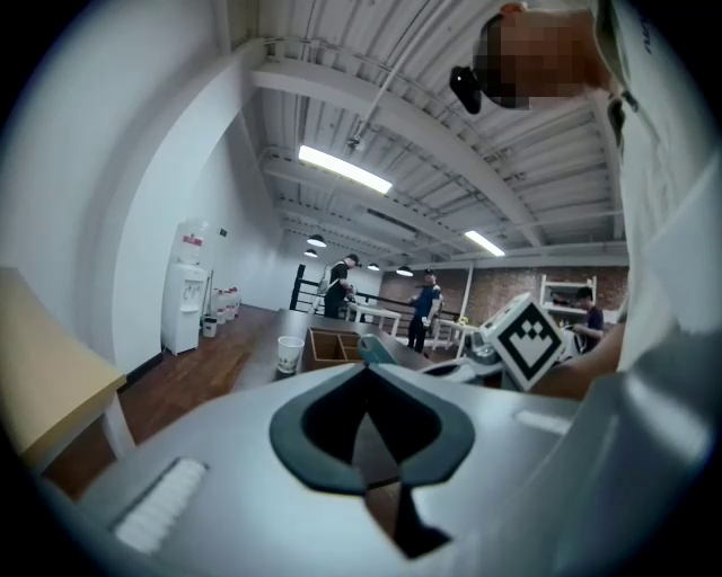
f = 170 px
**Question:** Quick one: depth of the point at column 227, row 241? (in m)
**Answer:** Around 2.08 metres.

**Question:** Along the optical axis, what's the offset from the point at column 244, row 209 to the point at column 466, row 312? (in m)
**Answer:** 1.72 metres farther.

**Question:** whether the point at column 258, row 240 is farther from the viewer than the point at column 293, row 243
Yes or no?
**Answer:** No.

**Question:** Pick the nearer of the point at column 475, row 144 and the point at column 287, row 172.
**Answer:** The point at column 475, row 144, by the look of it.

